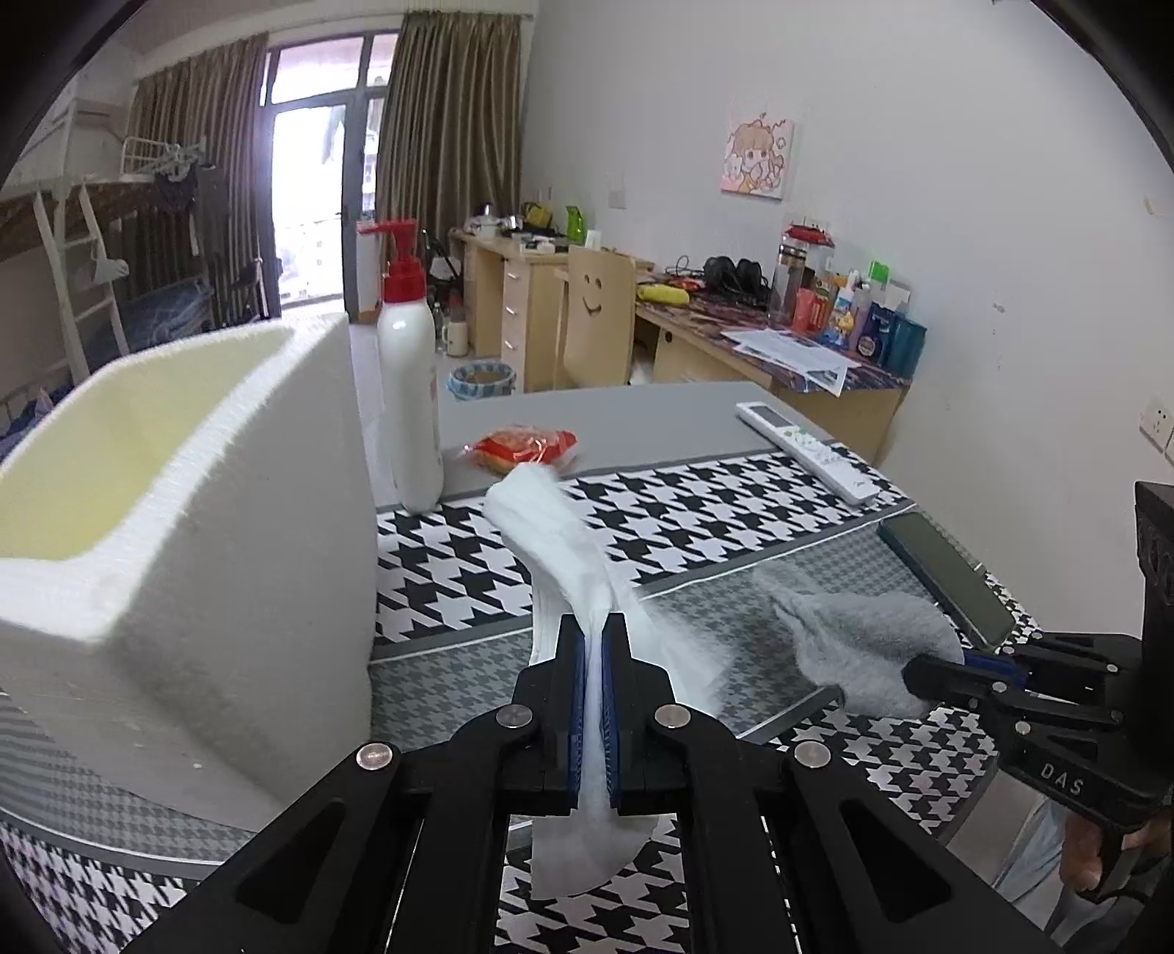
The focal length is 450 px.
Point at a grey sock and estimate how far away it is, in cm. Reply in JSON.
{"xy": [858, 638], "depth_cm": 16.4}
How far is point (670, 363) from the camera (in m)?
0.934
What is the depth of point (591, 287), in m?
1.079
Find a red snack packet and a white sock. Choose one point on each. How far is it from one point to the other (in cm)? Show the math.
Red snack packet: at (525, 446), depth ~ 35.3 cm
White sock: at (557, 543), depth ~ 14.1 cm
Offset across the image ~ 7.4 cm
Depth offset = 35.3 - 14.1 = 21.2 cm
Total distance = sqrt(offset across the image**2 + depth offset**2) = sqrt(7.4**2 + 21.2**2) = 22.5 cm
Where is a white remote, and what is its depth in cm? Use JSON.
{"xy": [807, 448], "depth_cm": 42.4}
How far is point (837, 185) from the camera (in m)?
0.884
